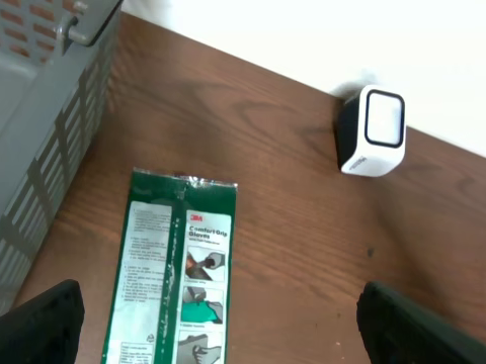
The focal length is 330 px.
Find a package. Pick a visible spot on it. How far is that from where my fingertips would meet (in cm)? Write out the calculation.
Where the fingertips would meet: pixel (215, 298), depth ≈ 9.5 cm
Package: pixel (167, 327), depth ≈ 37.7 cm
Forward = object depth − fingertip depth = 37.7 − 9.5 = 28.2 cm
Right of the fingertips ≈ -5.8 cm
Down from the fingertips ≈ 13.3 cm
Distance = √(forward² + right² + down²) = √(28.2² + (-5.8)² + 13.3²) = 31.7 cm
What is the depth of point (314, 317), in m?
0.433
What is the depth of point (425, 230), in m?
0.543
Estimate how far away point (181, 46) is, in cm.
53.3
